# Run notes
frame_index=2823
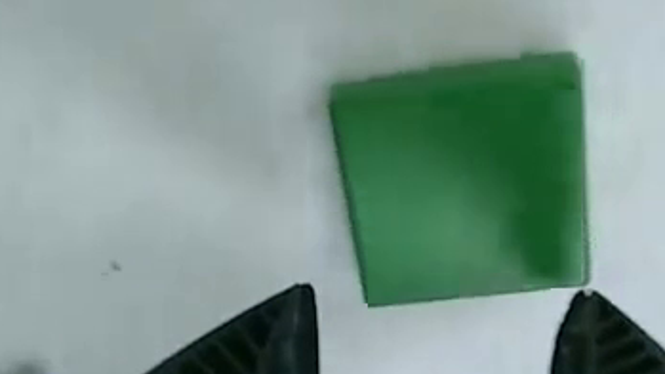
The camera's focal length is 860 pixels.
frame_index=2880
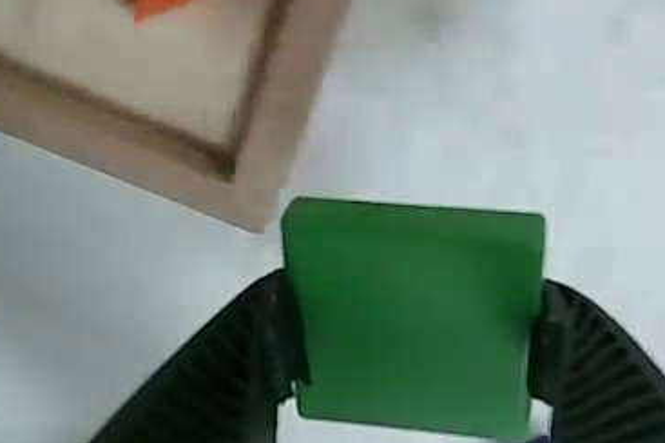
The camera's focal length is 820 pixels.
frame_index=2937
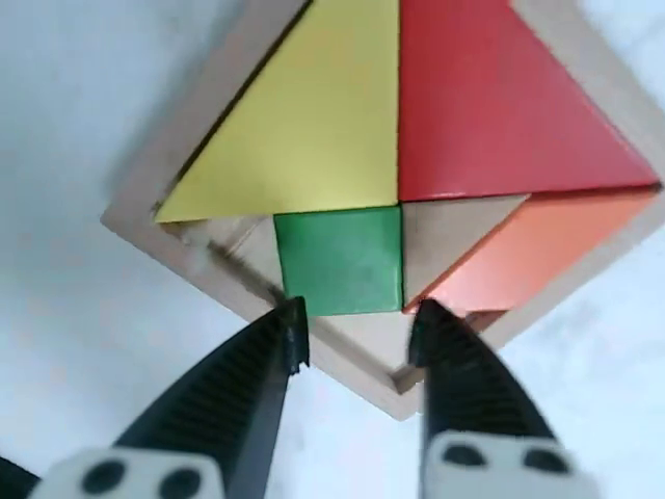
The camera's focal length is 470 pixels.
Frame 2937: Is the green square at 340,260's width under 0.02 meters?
No.
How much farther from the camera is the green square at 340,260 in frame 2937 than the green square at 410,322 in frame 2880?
0.031 meters.
